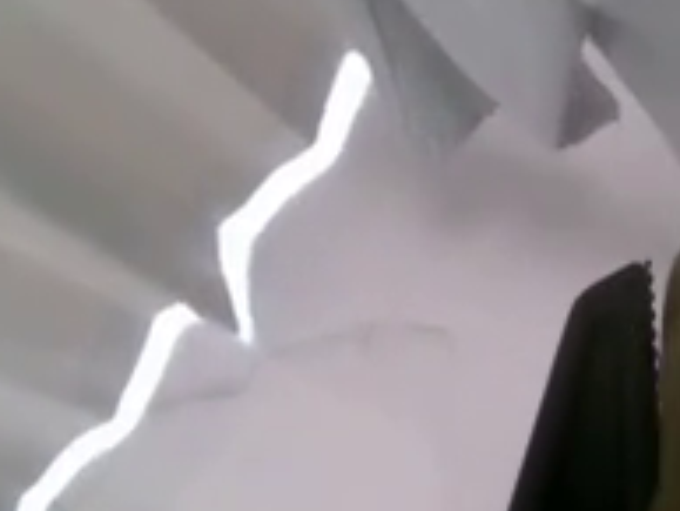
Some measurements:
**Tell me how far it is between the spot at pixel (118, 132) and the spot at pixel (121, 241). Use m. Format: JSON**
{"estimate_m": 0.12}

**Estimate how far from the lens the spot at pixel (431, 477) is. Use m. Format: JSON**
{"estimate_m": 1.22}

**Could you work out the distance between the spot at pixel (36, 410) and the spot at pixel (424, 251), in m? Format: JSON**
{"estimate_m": 0.48}

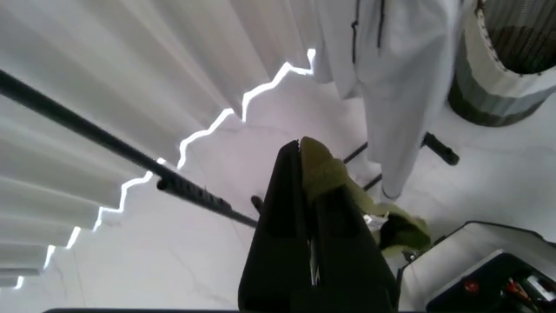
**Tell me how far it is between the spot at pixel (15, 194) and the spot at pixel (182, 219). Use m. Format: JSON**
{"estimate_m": 0.64}

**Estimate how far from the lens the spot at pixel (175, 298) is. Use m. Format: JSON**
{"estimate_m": 1.19}

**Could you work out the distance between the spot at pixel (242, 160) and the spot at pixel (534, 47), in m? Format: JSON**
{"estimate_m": 1.24}

